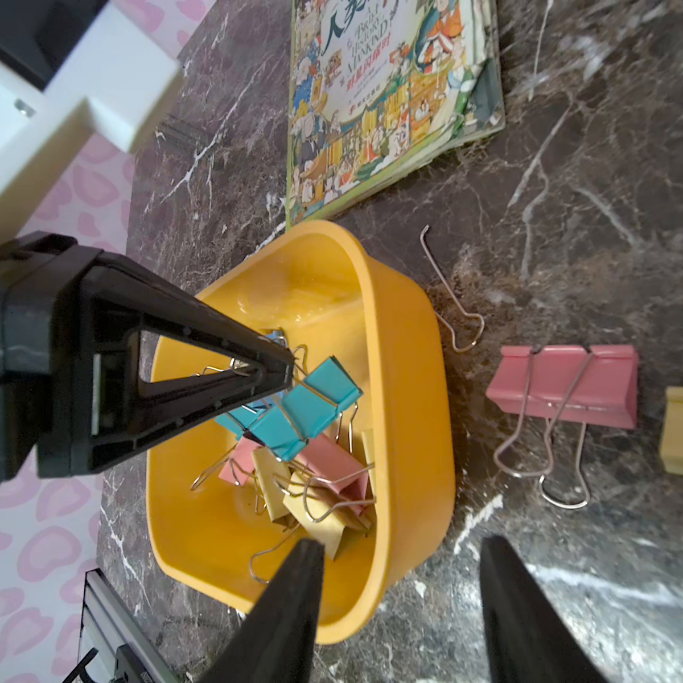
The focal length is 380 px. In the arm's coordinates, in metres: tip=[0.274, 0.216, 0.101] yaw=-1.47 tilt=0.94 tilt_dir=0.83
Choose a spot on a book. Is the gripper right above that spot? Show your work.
Book: at (384, 89)
Going straight down, the gripper lands at: (541, 506)
Offset right in the image: about -0.076 m
Offset up in the image: about 0.220 m
Image right, in the arm's axes = (cos(yaw), sin(yaw)) = (cos(-1.47), sin(-1.47)) = (0.101, -0.995)
Image up, in the arm's axes = (-sin(yaw), cos(yaw)) = (0.995, 0.101)
Move = offset right * image right + offset up * image up = -0.076 * (0.101, -0.995) + 0.220 * (0.995, 0.101) = (0.211, 0.098) m
Target = tip + move = (0.274, 0.216) + (0.211, 0.098) = (0.485, 0.314) m
Distance to move = sqrt(0.211^2 + 0.098^2) = 0.233 m
Lined up (within 0.02 m)? 0.233 >= 0.02, so no
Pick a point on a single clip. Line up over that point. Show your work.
Single clip: at (320, 401)
Going straight down, the gripper lands at: (541, 506)
Offset right in the image: about -0.098 m
Offset up in the image: about 0.041 m
Image right, in the arm's axes = (cos(yaw), sin(yaw)) = (cos(-1.47), sin(-1.47)) = (0.101, -0.995)
Image up, in the arm's axes = (-sin(yaw), cos(yaw)) = (0.995, 0.101)
Move = offset right * image right + offset up * image up = -0.098 * (0.101, -0.995) + 0.041 * (0.995, 0.101) = (0.031, 0.102) m
Target = tip + move = (0.274, 0.216) + (0.031, 0.102) = (0.305, 0.318) m
Distance to move = sqrt(0.031^2 + 0.102^2) = 0.107 m
Lined up to begin with (within 0.02 m)? 0.107 >= 0.02, so no
